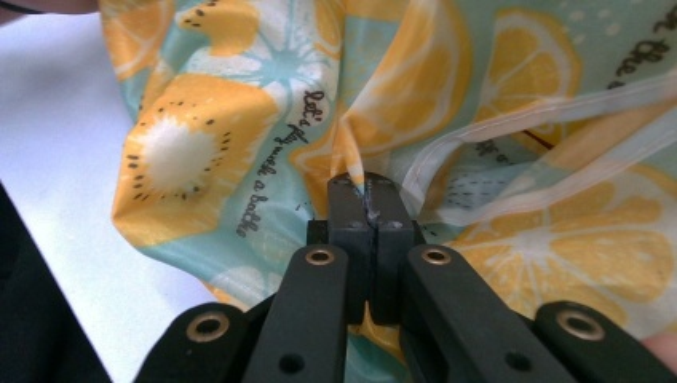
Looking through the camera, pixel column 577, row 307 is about 6 centimetres away.
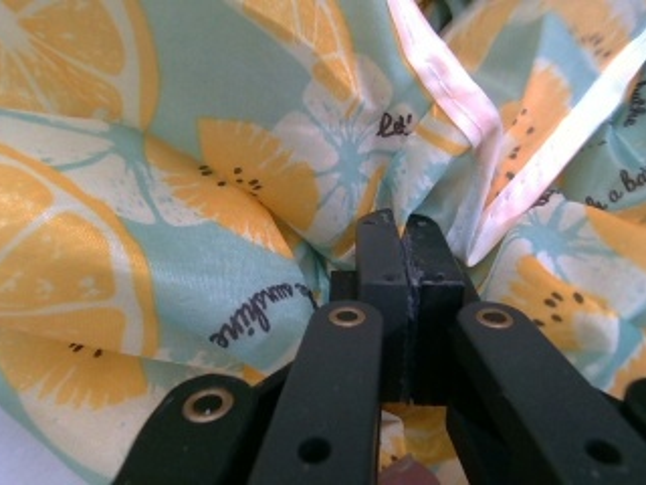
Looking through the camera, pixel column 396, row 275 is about 8 centimetres away.
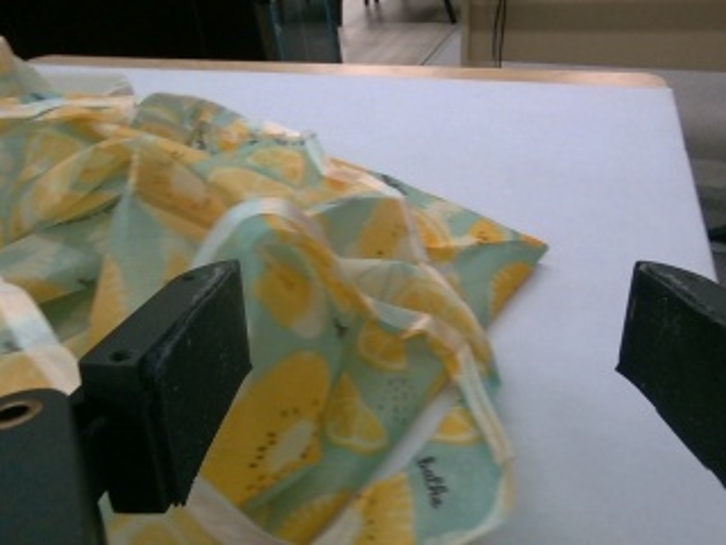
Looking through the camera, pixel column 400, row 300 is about 18 centimetres away.
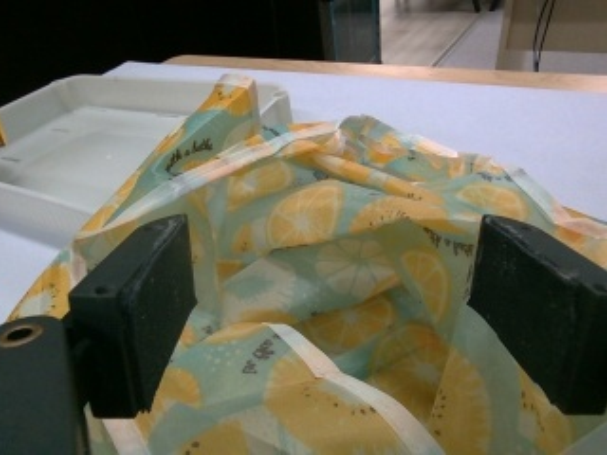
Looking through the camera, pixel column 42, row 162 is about 42 centimetres away.
